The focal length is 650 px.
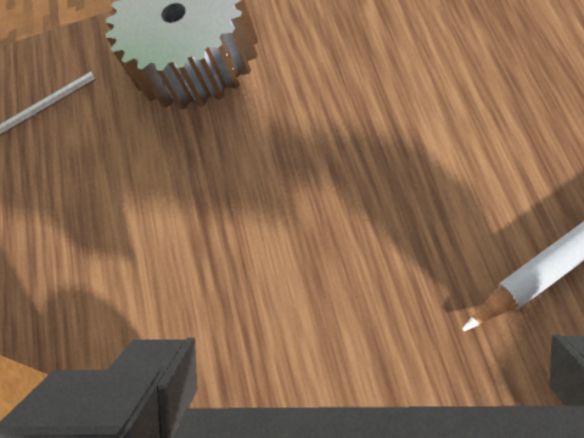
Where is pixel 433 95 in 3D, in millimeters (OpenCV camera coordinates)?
(49, -43, 221)

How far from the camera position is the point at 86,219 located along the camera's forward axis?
0.23 metres

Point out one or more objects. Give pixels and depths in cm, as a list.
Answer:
- gear (183,46): 22.2 cm
- hex key (3,129): 24.8 cm

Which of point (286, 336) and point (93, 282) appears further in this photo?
point (93, 282)

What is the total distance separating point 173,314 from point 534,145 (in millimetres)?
127

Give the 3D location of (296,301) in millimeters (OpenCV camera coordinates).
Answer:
(1, 25, 198)

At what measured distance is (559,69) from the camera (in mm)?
216

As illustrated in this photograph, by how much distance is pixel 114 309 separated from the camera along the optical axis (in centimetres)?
20.9

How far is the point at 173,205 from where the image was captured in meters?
0.22

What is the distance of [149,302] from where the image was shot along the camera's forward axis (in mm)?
208

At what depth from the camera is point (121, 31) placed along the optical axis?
23.1 cm

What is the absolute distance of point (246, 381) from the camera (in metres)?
0.19

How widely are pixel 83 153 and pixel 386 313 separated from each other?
12.6 centimetres

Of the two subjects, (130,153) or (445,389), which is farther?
(130,153)

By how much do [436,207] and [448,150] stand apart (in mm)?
21

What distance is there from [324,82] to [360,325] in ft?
0.30

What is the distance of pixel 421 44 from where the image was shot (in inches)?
9.10
